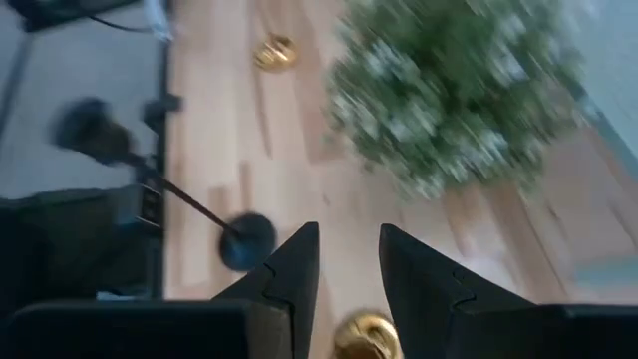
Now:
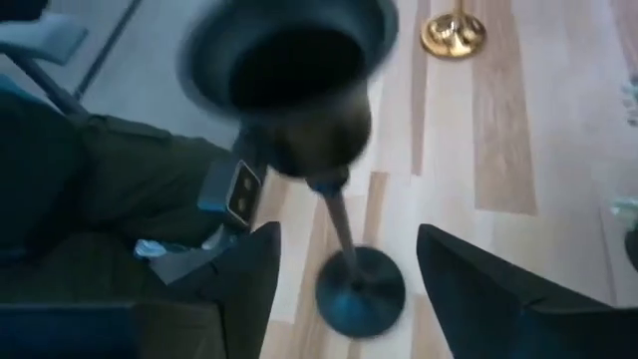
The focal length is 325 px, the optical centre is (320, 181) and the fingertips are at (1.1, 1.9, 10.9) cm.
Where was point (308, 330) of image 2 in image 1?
[221, 279]
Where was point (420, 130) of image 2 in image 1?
[266, 124]
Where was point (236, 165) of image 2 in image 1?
[139, 189]
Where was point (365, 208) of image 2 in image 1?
[240, 190]
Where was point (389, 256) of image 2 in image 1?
[261, 215]
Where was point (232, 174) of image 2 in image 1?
[137, 194]
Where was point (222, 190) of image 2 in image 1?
[132, 207]
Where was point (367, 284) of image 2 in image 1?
[249, 236]
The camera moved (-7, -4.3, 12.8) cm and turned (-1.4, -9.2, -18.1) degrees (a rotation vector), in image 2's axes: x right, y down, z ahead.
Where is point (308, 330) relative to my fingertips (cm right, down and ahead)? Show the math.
Same point in image 1: (221, 279)
Lens distortion: small
Corrected for the turn = (221, 279) rotated by (1.4, 9.2, 18.1) degrees = (253, 241)
Shift in y = 241 - 330 = -89 px
Pixels from centre = 241 - 181 = 60 px
Depth = (focal length * move down - pixels from centre * move ahead) / shift = (325 * (-4.3) - 60 * 12.8) / (-89) = (-1397.5 - 768) / (-89) = -2165.5 / (-89) = 24.3 cm
Right of the camera = (x - centre x) * depth / focal length = (308 - 320) * 24.3 / 325 = -0.9 cm
Down from the camera = (y - centre y) * depth / focal length = (330 - 181) * 24.3 / 325 = 11.1 cm
From the fingertips = (right, down, depth) - fingertips = (-0.9, 11.1, 24.3) - (1.1, 1.9, 10.9) = (-2.0, 9.2, 13.4) cm
Between the fingers? no
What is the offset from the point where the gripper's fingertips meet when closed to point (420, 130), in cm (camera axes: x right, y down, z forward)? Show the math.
Same point in image 1: (266, 124)
Lens distortion: small
Corrected for the turn = (266, 124) rotated by (1.4, 9.2, 18.1) degrees = (339, 111)
Shift in x = 339 - 420 = -81 px
Pixels from centre = 339 - 320 = 19 px
Depth = (focal length * move right - pixels from centre * move ahead) / shift = (325 * (-7) - 19 * 12.8) / (-81) = (-2275 - 243.2) / (-81) = -2518.2 / (-81) = 31.1 cm
Right of the camera = (x - centre x) * depth / focal length = (420 - 320) * 31.1 / 325 = 9.6 cm
Down from the camera = (y - centre y) * depth / focal length = (130 - 181) * 31.1 / 325 = -4.9 cm
From the fingertips = (right, down, depth) - fingertips = (9.6, -4.9, 31.1) - (1.1, 1.9, 10.9) = (8.5, -6.8, 20.2) cm
Between the fingers? no
